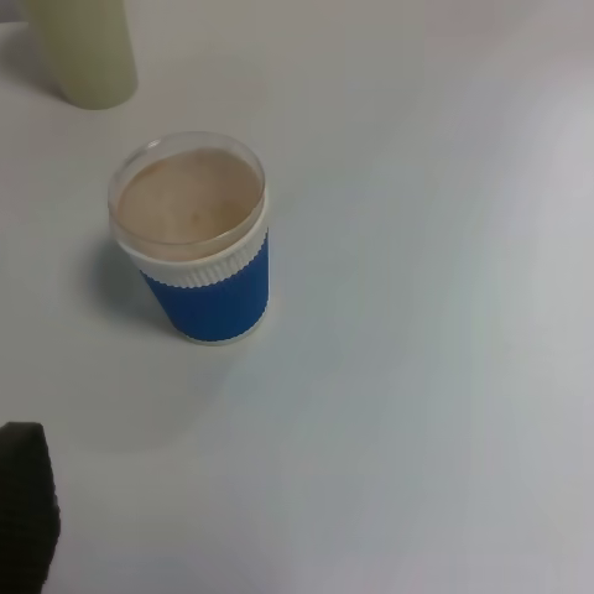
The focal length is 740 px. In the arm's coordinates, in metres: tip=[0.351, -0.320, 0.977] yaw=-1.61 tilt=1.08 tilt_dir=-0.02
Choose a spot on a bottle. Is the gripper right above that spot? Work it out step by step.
Bottle: pixel (82, 34)
Going straight down, the gripper lands: below the image
Offset right in the image: about -0.170 m
Offset up in the image: about 0.372 m
Image right, in the arm's axes = (cos(yaw), sin(yaw)) = (cos(-1.61), sin(-1.61)) = (-0.039, -0.999)
Image up, in the arm's axes = (-sin(yaw), cos(yaw)) = (0.999, -0.039)
Move = offset right * image right + offset up * image up = -0.170 * (-0.039, -0.999) + 0.372 * (0.999, -0.039) = (0.378, 0.155) m
Goal = tip + move = (0.351, -0.320) + (0.378, 0.155) = (0.729, -0.165) m
Length of the move = sqrt(0.378^2 + 0.155^2) = 0.409 m
Lined up (within 0.02 m)? 0.409 >= 0.02, so no
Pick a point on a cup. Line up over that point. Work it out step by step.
Cup: pixel (209, 284)
Going straight down, the gripper lands: below the image
Offset right in the image: about -0.071 m
Offset up in the image: about 0.173 m
Image right, in the arm's axes = (cos(yaw), sin(yaw)) = (cos(-1.61), sin(-1.61)) = (-0.039, -0.999)
Image up, in the arm's axes = (-sin(yaw), cos(yaw)) = (0.999, -0.039)
Move = offset right * image right + offset up * image up = -0.071 * (-0.039, -0.999) + 0.173 * (0.999, -0.039) = (0.176, 0.064) m
Goal = tip + move = (0.351, -0.320) + (0.176, 0.064) = (0.527, -0.256) m
Length of the move = sqrt(0.176^2 + 0.064^2) = 0.187 m
Lined up before the move (within 0.02 m)? 0.187 >= 0.02, so no
